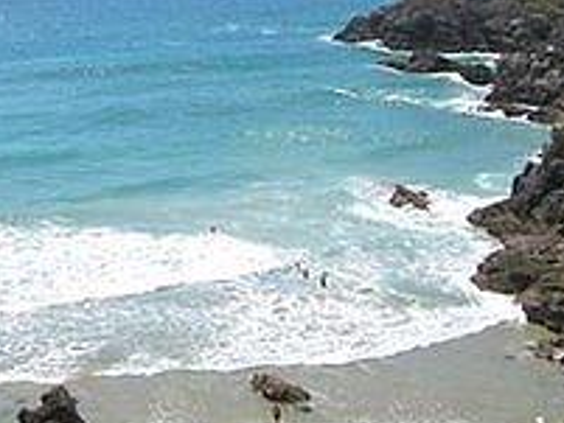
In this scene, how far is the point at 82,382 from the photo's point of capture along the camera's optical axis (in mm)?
37550

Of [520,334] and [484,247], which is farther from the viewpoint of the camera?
[484,247]

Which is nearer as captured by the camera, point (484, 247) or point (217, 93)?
point (484, 247)

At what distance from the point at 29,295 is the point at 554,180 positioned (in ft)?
64.9

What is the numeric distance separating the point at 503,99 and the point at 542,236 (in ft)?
82.0

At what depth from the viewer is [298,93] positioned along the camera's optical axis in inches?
3043

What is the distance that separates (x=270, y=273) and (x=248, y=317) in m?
4.51

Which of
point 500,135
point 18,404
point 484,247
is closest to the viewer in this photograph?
point 18,404

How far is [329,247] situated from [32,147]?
711 inches

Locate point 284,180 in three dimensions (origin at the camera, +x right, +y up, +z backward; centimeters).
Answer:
(10, 126, -5930)

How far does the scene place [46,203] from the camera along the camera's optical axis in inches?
2117

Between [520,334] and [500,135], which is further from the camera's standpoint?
[500,135]

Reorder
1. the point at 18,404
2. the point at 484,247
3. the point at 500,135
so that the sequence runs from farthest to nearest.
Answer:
1. the point at 500,135
2. the point at 484,247
3. the point at 18,404

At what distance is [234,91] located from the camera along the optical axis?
77.3 m

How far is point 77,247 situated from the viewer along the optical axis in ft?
159

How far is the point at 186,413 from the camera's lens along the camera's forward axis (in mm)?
36086

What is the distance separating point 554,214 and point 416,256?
5.48 m

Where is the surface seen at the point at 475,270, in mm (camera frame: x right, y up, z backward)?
(6233, -1905, -47091)

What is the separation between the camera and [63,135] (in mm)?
64501

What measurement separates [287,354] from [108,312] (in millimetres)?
6184

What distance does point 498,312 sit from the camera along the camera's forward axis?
43.4 metres

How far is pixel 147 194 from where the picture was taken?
56037 mm

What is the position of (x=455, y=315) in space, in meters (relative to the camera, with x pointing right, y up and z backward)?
(5.12, -3.07, -42.99)
